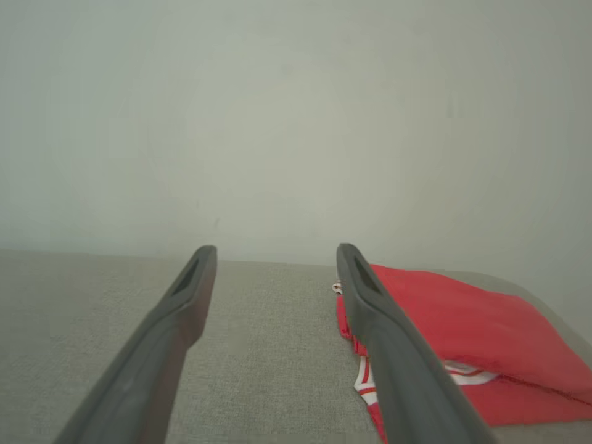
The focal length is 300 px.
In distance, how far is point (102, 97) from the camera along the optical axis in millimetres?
485

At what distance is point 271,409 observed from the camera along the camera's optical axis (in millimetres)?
209

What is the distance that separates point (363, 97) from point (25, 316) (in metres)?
0.507

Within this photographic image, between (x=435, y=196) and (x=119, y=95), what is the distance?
54.2 centimetres

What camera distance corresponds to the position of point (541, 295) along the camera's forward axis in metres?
0.576

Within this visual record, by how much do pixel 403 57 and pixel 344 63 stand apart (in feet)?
0.279

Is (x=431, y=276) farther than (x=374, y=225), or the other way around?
(x=374, y=225)

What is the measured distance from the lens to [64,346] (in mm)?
251

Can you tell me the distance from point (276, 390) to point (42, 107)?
0.584 meters

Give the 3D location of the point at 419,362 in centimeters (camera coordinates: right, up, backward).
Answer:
(2.8, -3.2, -6.6)

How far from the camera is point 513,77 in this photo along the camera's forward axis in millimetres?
456

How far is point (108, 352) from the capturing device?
0.247 meters

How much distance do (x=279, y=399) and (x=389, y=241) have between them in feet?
1.290

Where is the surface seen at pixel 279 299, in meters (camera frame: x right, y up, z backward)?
(-0.018, -0.087, -0.334)

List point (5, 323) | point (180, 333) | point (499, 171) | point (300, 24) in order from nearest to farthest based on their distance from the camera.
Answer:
1. point (180, 333)
2. point (5, 323)
3. point (300, 24)
4. point (499, 171)

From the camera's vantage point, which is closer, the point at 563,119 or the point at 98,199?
the point at 563,119

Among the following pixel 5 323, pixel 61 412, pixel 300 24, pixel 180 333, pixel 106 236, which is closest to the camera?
pixel 180 333

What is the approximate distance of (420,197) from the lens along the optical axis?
1.714 feet

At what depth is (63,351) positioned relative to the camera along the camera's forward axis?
0.801 feet

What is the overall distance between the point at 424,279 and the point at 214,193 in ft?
1.202

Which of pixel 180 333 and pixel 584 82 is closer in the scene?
pixel 180 333

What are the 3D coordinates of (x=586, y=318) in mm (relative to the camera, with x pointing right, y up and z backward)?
(588, -194, -588)

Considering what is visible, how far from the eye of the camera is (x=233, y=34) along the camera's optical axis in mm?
451
